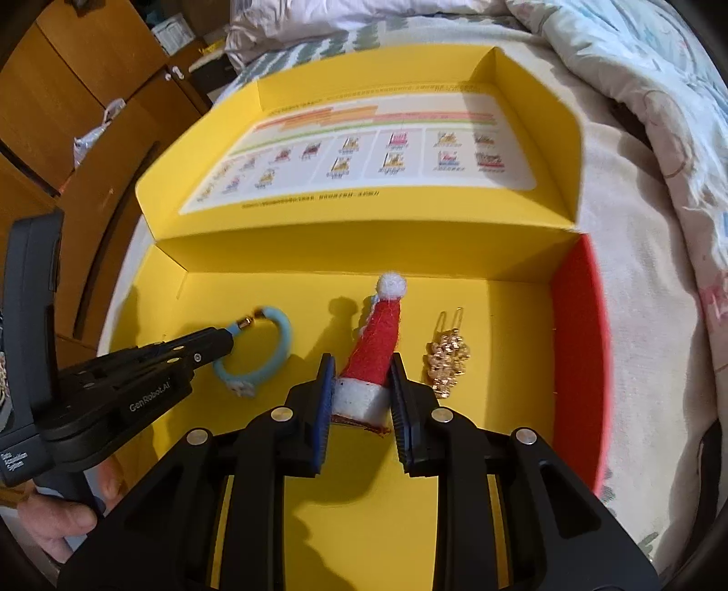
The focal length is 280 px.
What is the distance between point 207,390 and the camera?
0.180 m

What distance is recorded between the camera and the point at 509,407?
127 mm

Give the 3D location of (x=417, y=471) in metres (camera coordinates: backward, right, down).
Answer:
(-0.066, 0.016, 0.050)

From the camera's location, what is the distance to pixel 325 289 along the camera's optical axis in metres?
0.192

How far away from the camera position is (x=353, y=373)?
0.106 meters

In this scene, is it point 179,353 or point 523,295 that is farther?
point 523,295

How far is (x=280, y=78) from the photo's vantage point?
0.288 meters

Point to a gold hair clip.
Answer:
(448, 359)

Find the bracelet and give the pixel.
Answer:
(278, 350)

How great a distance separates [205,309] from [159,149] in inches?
40.47

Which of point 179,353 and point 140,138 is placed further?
point 140,138

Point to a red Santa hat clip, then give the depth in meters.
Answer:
(378, 337), 0.116 meters

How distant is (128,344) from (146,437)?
88 millimetres

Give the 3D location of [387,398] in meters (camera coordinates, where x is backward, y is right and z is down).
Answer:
(-0.102, 0.011, 0.040)

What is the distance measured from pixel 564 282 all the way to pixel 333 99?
0.303 meters

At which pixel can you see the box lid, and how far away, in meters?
(364, 159), 0.175 meters

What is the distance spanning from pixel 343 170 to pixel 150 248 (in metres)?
0.189

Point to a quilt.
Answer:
(660,137)

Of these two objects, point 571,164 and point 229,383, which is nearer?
point 571,164

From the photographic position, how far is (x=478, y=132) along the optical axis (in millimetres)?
169

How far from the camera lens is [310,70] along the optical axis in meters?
0.273

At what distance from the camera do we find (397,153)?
17.1 cm
